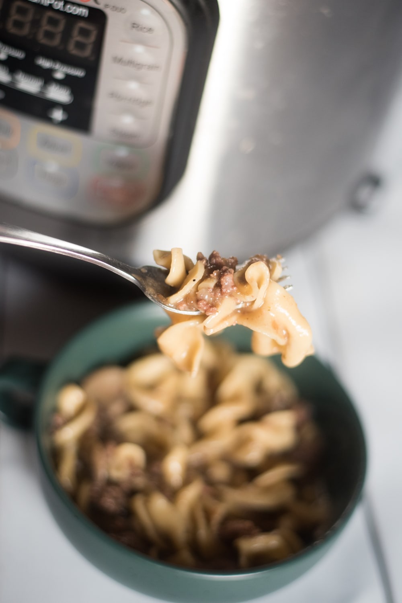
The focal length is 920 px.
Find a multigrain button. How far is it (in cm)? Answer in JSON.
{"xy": [137, 62], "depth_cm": 36.2}
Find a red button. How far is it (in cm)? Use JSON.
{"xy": [119, 193], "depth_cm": 40.8}
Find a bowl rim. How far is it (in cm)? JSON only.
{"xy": [145, 557], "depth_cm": 34.8}
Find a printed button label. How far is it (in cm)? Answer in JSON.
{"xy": [55, 145], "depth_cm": 39.5}
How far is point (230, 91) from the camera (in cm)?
37.4
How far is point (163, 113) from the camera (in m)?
0.38
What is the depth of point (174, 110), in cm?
37.5
